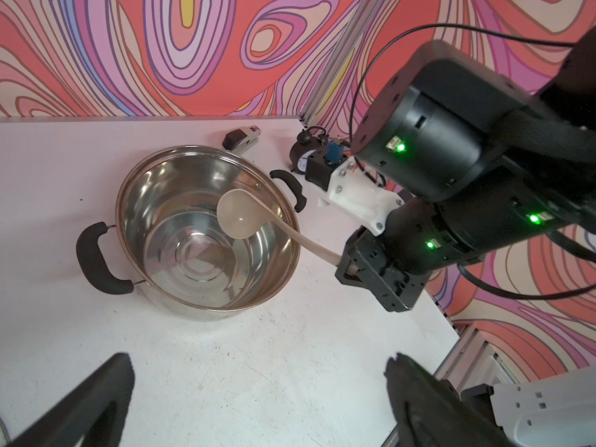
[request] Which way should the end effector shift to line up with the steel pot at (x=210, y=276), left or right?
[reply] left
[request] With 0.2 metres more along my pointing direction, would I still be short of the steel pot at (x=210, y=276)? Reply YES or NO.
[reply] YES
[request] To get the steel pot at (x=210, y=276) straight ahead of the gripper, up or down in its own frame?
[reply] down
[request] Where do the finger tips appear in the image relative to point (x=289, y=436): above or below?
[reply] above
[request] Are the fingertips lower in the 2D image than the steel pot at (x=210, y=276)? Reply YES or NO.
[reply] YES
